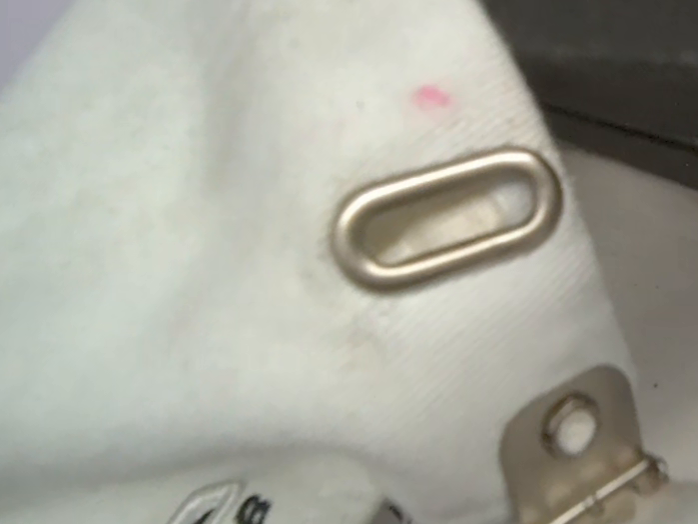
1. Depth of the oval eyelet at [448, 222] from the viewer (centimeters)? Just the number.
7.1
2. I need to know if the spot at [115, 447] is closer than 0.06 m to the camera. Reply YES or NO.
NO
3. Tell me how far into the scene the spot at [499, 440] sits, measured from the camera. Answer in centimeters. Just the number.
7.6
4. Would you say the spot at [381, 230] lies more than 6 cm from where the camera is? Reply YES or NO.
YES
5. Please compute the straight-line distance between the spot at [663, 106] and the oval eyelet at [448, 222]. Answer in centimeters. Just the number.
2.5
